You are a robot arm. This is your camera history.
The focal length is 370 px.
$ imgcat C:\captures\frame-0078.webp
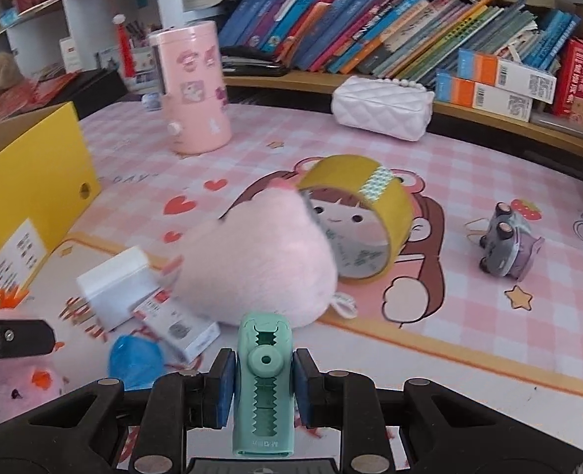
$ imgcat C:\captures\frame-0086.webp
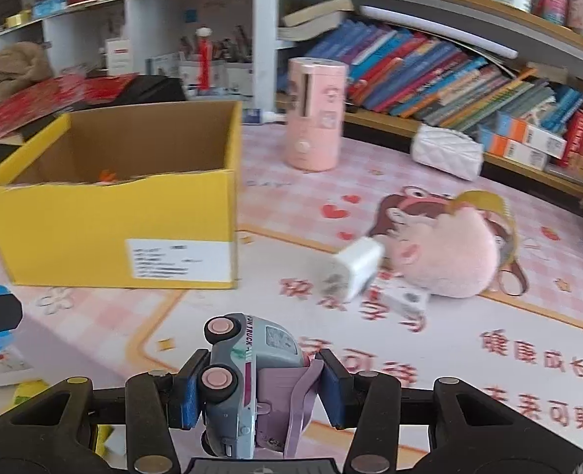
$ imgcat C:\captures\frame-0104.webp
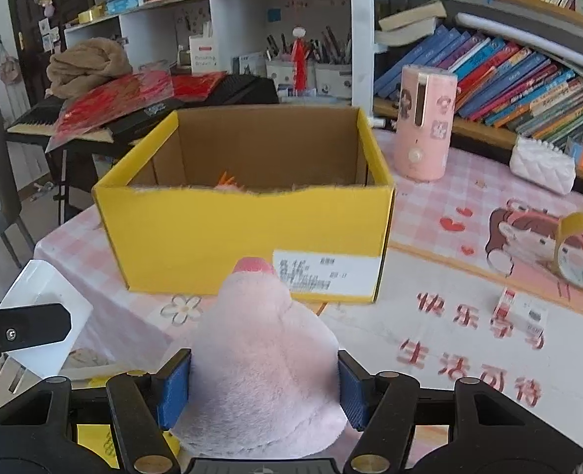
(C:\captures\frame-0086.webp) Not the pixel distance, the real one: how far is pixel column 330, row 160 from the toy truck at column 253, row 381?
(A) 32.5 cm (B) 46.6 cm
(B) 46.6 cm
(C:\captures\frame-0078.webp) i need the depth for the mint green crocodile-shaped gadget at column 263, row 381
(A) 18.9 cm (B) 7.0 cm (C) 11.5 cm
(C) 11.5 cm
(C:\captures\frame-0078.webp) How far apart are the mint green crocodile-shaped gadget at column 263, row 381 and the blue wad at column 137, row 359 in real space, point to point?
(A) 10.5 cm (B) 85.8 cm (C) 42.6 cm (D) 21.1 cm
(A) 10.5 cm
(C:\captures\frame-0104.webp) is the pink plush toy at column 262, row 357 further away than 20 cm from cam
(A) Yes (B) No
(B) No
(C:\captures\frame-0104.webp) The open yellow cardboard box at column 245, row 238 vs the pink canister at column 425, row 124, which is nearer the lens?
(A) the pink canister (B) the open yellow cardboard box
(B) the open yellow cardboard box
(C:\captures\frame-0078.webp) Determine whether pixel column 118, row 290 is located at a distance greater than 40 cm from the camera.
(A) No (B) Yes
(A) No
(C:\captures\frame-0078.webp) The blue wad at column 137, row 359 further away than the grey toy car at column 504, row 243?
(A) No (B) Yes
(A) No
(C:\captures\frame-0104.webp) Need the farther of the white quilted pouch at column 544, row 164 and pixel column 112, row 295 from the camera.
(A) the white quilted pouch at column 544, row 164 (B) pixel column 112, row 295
(A) the white quilted pouch at column 544, row 164
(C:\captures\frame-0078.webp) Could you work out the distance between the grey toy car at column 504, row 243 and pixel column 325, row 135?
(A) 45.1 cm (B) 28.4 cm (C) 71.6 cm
(B) 28.4 cm
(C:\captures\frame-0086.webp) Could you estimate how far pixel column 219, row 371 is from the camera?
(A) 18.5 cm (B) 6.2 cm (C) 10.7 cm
(C) 10.7 cm
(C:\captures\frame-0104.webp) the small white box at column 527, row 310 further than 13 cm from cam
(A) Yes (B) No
(A) Yes
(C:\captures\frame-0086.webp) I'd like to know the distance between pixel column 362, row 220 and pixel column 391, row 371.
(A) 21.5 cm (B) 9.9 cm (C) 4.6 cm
(A) 21.5 cm
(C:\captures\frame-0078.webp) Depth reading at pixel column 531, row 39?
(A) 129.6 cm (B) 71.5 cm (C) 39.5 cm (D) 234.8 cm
(C) 39.5 cm
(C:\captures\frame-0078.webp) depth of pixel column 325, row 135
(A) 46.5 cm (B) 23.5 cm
(A) 46.5 cm
